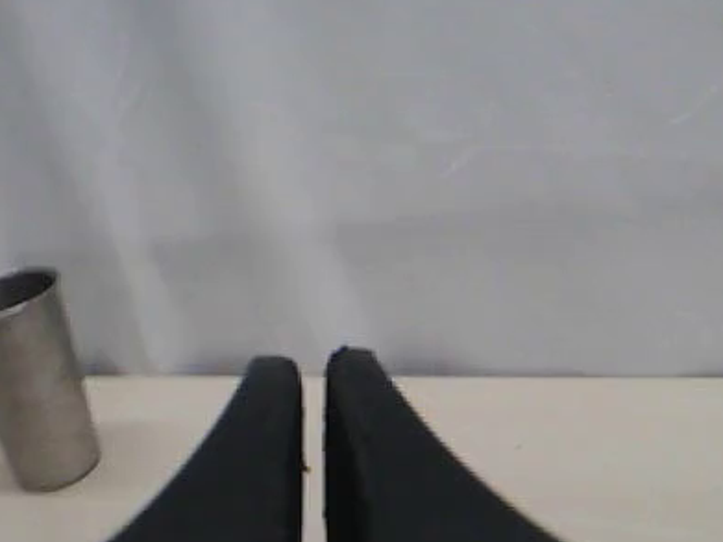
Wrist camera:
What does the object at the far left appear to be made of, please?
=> Metal
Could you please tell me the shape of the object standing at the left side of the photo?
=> Roughly cylindrical
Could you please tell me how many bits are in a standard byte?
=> Eight bits
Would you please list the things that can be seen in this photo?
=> A metal cup, two dark gripper fingers, a pale tabletop and a whitish sheet in the background are in view.
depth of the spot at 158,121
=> 65.4 centimeters
